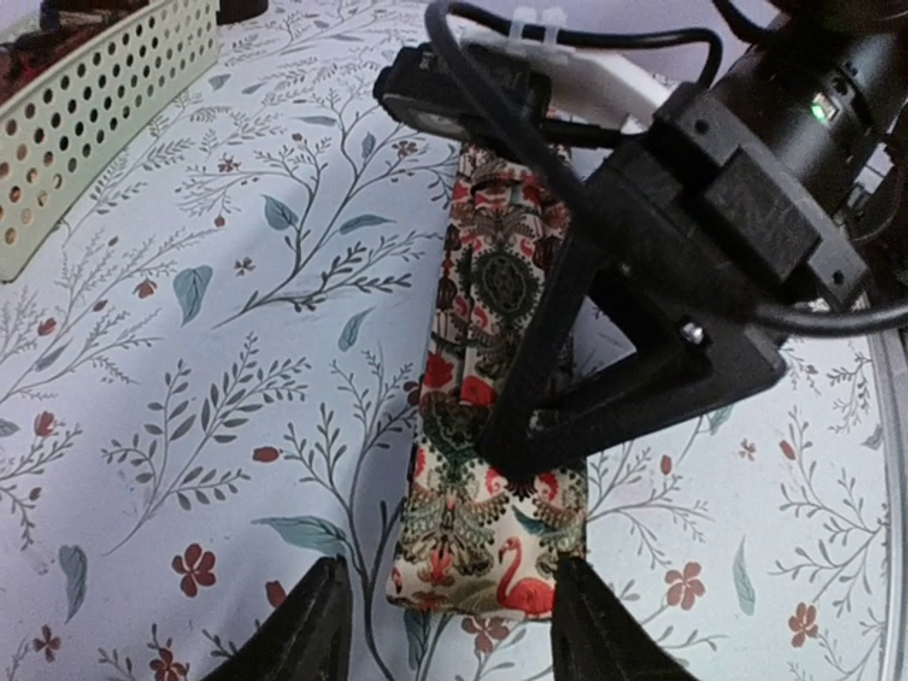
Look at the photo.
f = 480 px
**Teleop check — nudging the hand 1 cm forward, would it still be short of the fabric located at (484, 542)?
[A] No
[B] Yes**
[B] Yes

